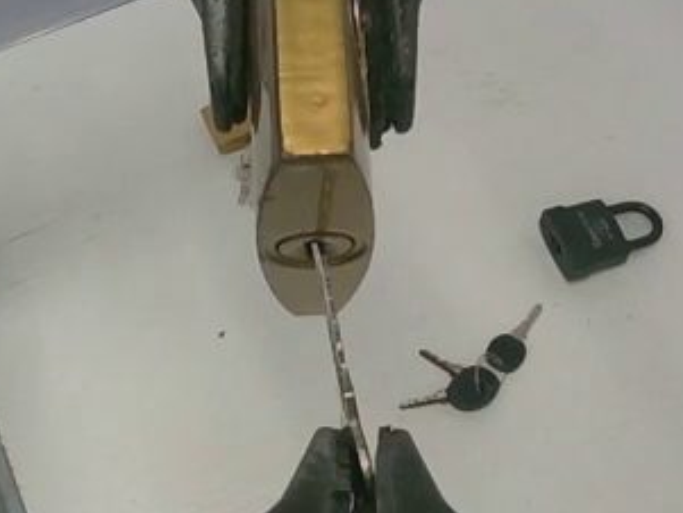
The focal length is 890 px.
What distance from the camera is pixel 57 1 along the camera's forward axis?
3.004ft

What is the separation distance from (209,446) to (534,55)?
43.9 centimetres

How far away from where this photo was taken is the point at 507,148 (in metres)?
0.728

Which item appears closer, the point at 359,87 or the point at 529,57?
the point at 359,87

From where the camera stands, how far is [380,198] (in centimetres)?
70.7

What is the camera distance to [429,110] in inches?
29.75

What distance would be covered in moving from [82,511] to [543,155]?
443mm

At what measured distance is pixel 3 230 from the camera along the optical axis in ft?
2.337

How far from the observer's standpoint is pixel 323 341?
0.639m

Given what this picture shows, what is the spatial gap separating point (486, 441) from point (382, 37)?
486 millimetres

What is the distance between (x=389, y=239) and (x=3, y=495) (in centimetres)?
33.1

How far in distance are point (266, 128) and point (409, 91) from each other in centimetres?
3.9

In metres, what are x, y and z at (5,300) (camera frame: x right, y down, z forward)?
(-0.253, 0.034, 0.675)

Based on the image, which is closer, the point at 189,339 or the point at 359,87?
the point at 359,87

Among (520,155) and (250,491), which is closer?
(250,491)

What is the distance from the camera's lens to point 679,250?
66.3 centimetres

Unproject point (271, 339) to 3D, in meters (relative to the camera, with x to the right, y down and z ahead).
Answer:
(-0.051, 0.061, 0.643)

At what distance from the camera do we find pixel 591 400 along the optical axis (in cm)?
60.0

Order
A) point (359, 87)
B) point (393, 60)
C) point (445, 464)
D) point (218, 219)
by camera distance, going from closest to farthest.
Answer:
point (359, 87) < point (393, 60) < point (445, 464) < point (218, 219)

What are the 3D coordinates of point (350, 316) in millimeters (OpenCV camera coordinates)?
(7, 45, 649)

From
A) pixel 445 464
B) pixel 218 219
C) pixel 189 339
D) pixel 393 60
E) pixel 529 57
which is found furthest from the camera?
pixel 529 57

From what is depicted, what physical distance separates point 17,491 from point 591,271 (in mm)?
434

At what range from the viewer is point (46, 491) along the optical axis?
0.590 metres
